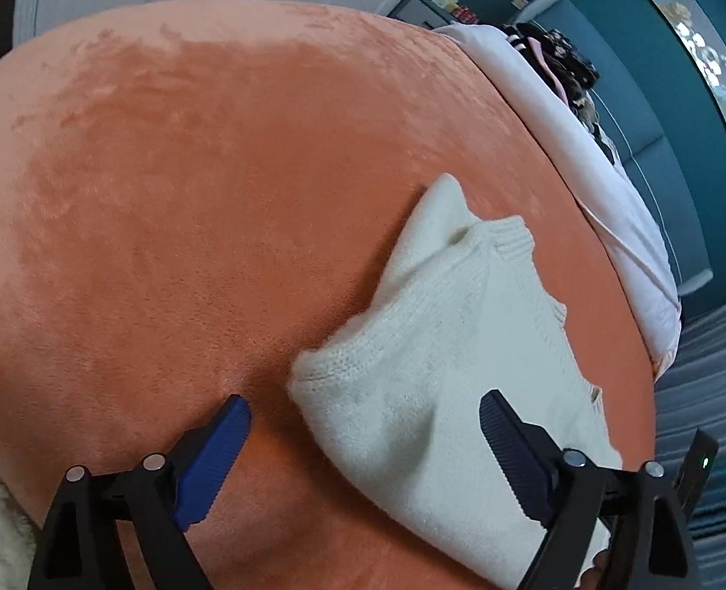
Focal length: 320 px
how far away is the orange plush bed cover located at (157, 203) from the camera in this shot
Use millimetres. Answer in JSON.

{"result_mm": 116}

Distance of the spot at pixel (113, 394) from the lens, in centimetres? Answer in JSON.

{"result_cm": 8.3}

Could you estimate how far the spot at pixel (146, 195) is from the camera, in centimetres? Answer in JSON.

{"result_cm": 11.3}

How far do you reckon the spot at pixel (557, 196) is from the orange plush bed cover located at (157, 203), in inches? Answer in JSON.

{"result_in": 28.7}

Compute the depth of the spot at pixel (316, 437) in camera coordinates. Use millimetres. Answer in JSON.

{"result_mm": 118}

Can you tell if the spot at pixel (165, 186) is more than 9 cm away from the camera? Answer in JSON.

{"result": true}

